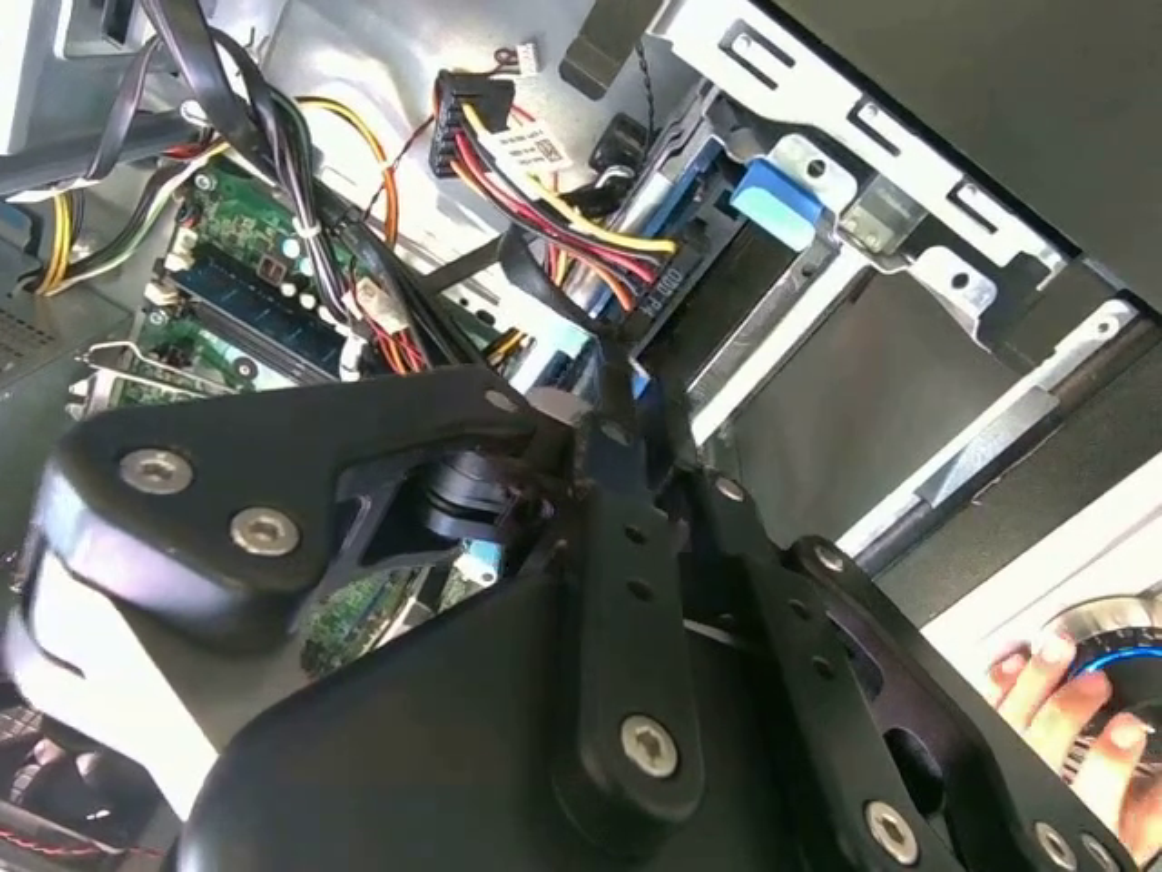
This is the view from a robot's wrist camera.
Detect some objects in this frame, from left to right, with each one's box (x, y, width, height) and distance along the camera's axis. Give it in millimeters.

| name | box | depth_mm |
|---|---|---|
| multicolored wire bundle | [34, 193, 39, 103] | 304 |
| multicolored wire bundle | [38, 140, 191, 156] | 287 |
| green motherboard | [107, 307, 183, 100] | 326 |
| black RAM slot | [171, 247, 172, 135] | 296 |
| green motherboard | [180, 160, 174, 132] | 298 |
| multicolored wire bundle | [298, 96, 103, 149] | 274 |
| multicolored wire bundle | [363, 312, 64, 64] | 269 |
| black cable connector | [428, 71, 88, 107] | 155 |
| multicolored wire bundle | [452, 104, 225, 207] | 147 |
| blue plastic latch | [730, 160, 92, 91] | 131 |

